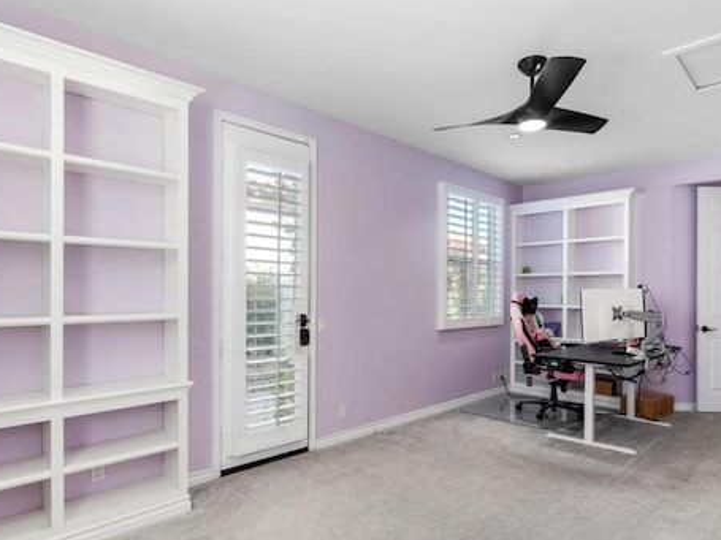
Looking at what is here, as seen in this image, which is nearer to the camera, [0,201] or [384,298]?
[0,201]

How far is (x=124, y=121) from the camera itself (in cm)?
288

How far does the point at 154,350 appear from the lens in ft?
9.69

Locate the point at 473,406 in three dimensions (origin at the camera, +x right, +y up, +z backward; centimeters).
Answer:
(123, -150, -528)

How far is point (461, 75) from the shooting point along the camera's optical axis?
328cm

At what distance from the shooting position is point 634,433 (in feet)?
14.0

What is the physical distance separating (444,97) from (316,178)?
1.14 metres

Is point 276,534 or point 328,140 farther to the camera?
point 328,140

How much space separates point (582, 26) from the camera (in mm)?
2644

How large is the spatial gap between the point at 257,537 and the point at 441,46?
9.52ft

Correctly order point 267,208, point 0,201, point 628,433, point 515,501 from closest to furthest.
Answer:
point 0,201
point 515,501
point 267,208
point 628,433

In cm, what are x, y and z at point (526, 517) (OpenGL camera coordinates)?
(94, -140, -269)

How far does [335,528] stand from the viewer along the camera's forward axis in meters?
2.57

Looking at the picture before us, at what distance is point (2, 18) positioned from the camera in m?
2.51

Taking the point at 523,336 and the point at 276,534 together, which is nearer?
the point at 276,534

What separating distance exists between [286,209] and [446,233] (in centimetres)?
212

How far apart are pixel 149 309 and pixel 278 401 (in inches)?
45.8

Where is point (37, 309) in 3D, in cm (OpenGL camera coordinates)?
(-168, -21, -253)

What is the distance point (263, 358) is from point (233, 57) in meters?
1.99

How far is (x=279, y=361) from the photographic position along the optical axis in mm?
3554

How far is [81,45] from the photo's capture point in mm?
2776

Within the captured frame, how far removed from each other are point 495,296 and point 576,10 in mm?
3822

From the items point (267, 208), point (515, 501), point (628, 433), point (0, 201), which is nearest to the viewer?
point (0, 201)
